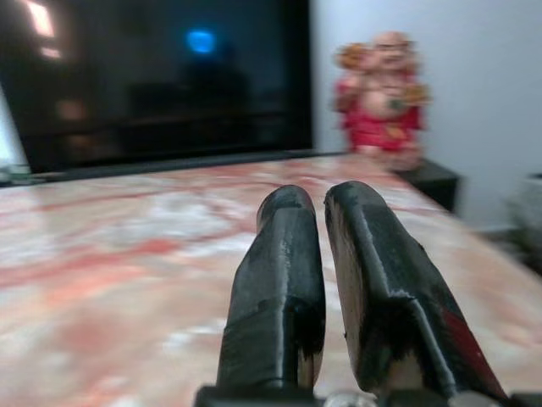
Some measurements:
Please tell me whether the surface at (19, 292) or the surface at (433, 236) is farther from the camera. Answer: The surface at (433, 236)
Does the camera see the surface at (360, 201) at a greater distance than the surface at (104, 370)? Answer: Nope
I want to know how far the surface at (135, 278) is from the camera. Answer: 38.0 cm
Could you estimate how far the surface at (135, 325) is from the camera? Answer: 31.1 cm
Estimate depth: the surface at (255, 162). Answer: 87.6 cm
